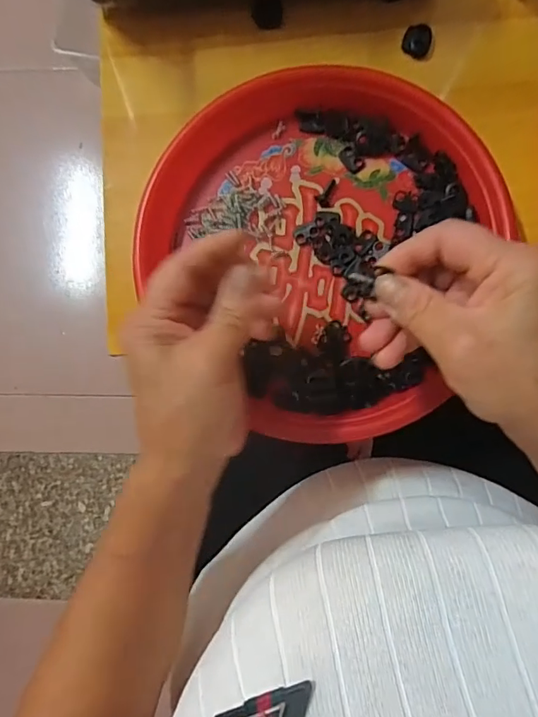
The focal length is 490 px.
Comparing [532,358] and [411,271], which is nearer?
[532,358]

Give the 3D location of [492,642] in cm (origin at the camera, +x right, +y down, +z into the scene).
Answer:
(8.2, 10.4, 17.8)

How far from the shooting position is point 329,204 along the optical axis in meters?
0.333

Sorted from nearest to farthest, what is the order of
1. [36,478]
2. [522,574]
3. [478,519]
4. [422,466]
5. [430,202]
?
1. [522,574]
2. [478,519]
3. [430,202]
4. [422,466]
5. [36,478]

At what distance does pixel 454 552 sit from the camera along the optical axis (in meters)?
0.211

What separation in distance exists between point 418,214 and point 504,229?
0.054 meters

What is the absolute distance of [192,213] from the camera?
0.341 meters

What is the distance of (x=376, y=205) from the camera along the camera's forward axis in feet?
1.088

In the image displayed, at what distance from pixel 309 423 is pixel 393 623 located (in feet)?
0.458

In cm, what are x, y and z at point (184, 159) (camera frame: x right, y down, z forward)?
(-5.7, -13.3, 32.4)

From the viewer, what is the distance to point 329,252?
0.328m

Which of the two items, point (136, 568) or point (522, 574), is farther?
point (136, 568)

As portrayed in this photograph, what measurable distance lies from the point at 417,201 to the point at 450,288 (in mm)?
106

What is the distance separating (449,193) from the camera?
0.322 metres

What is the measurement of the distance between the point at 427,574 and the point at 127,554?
0.475 feet

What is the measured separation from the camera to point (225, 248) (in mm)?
249

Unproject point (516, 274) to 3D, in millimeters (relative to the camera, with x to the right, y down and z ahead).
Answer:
(105, -36, 206)

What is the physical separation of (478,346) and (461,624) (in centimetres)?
10.9

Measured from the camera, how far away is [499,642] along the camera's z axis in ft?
0.582

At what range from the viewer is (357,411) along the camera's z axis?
1.025 ft

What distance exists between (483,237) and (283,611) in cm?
18.2

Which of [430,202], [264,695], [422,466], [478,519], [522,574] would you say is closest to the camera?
[264,695]

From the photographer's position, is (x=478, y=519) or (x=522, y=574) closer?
(x=522, y=574)
